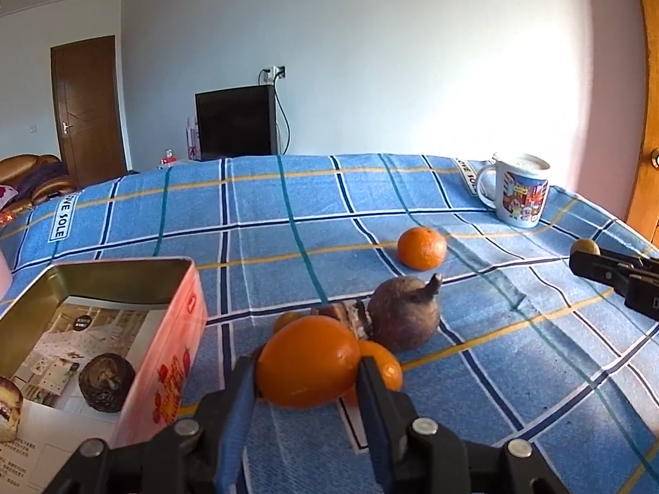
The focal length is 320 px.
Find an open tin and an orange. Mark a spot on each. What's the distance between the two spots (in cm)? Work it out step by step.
Open tin: pixel (167, 324), depth ≈ 16.2 cm
Orange: pixel (307, 362), depth ≈ 11.1 cm
Offset in the image plane ≈ 7.5 cm
Depth offset = 16.2 - 11.1 = 5.1 cm
Total distance = √(offset in the image plane² + depth offset²) = √(7.5² + 5.1²) = 9.1 cm
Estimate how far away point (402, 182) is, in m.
0.435
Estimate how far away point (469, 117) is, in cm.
99.1
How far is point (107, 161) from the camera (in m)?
3.507
